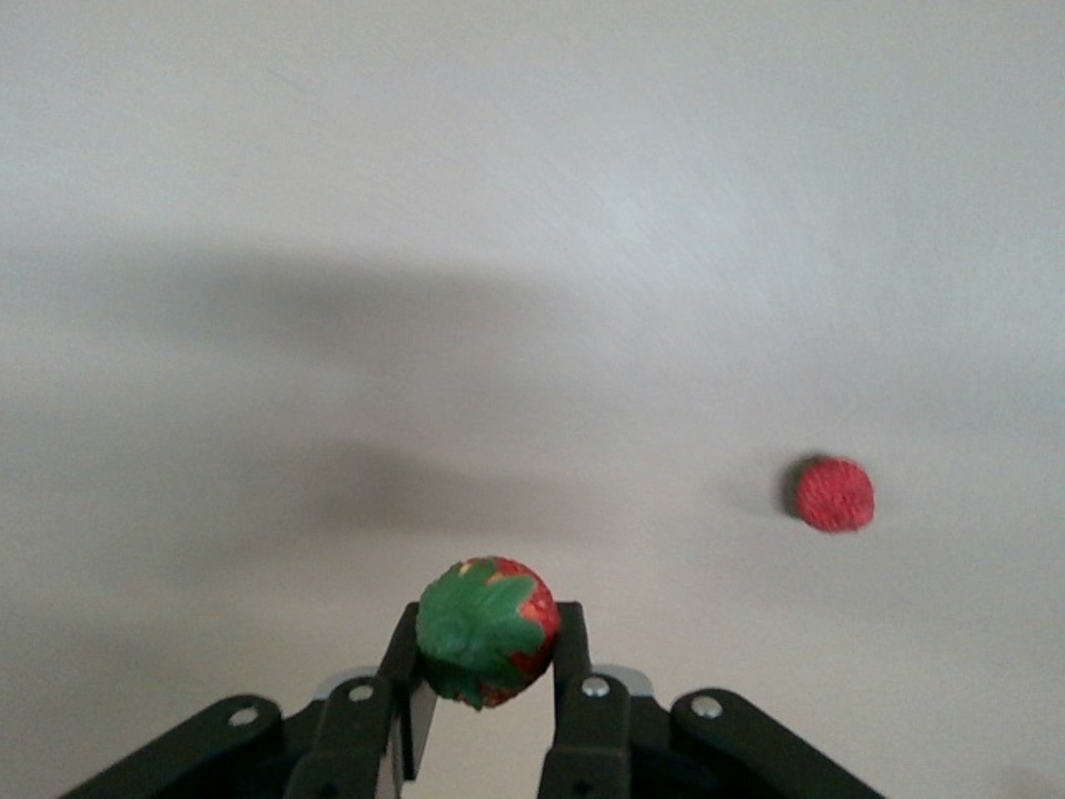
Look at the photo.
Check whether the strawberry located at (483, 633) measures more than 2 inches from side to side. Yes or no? No
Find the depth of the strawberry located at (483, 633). About 0.134 metres from the camera.
